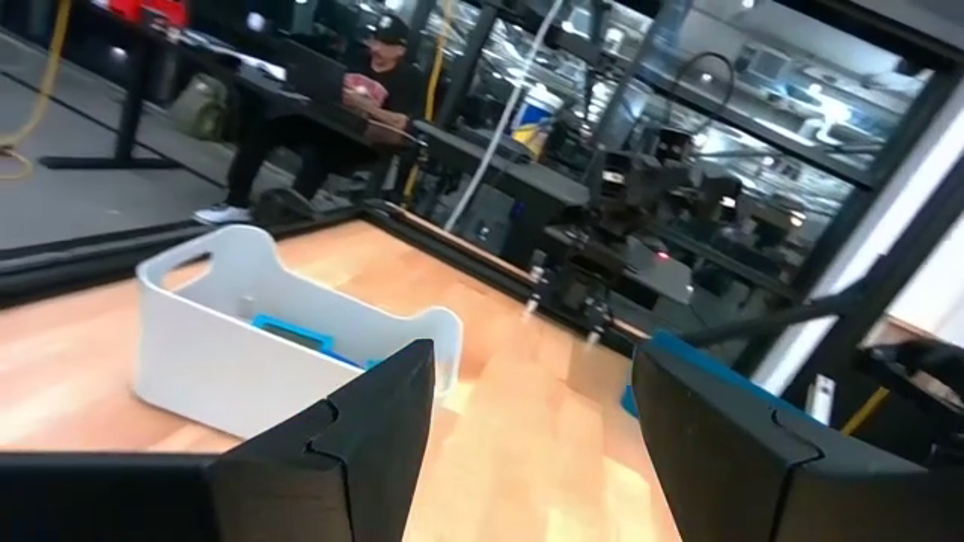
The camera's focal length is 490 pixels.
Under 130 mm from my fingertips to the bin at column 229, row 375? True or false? false
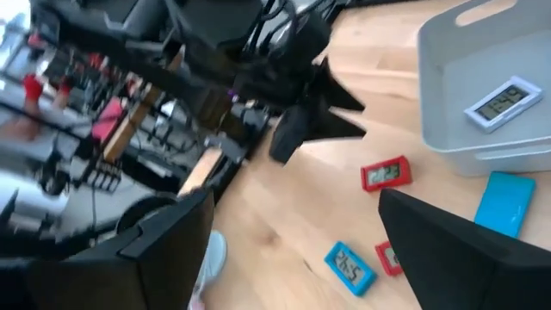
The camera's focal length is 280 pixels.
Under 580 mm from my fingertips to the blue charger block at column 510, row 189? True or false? true
